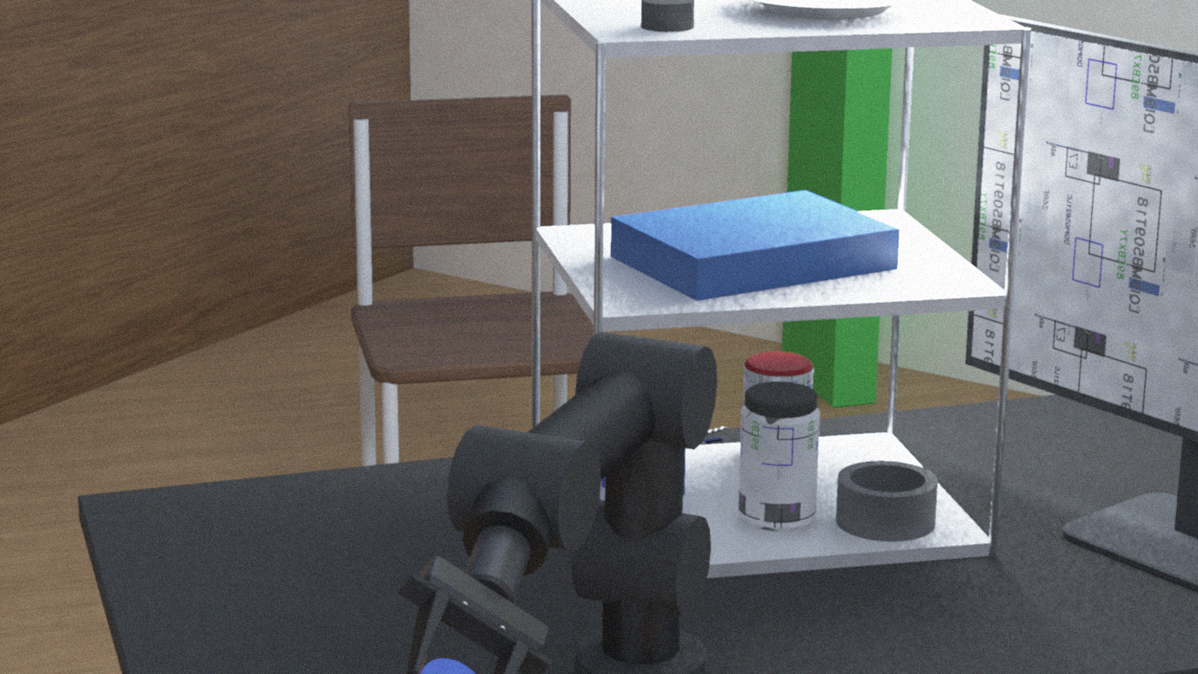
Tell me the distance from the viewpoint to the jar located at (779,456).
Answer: About 2.36 metres from the camera.
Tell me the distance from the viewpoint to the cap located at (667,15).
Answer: About 2.17 metres from the camera.
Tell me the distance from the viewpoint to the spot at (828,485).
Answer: About 2.51 metres from the camera.
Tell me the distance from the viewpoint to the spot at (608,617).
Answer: About 2.06 metres from the camera.
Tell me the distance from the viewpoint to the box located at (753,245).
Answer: About 2.29 metres from the camera.
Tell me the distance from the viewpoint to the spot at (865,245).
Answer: About 2.34 metres from the camera.
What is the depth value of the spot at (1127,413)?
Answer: 2.42 metres from the camera.
